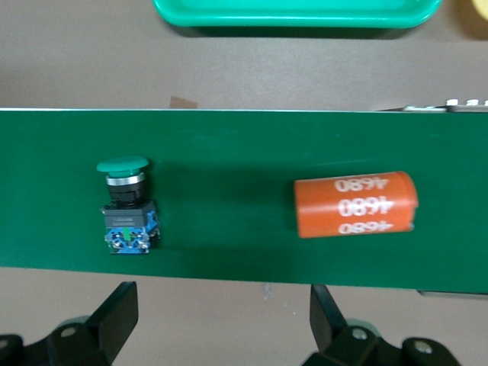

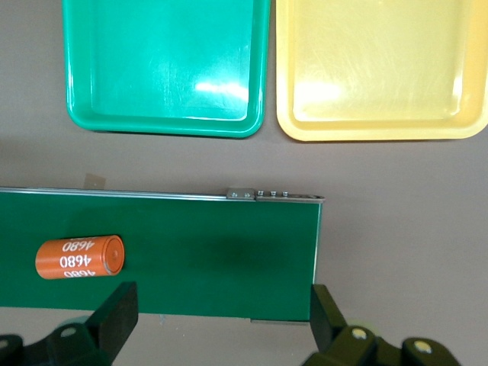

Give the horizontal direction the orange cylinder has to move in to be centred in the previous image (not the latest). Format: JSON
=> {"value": "left"}
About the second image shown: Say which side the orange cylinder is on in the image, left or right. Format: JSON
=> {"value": "left"}
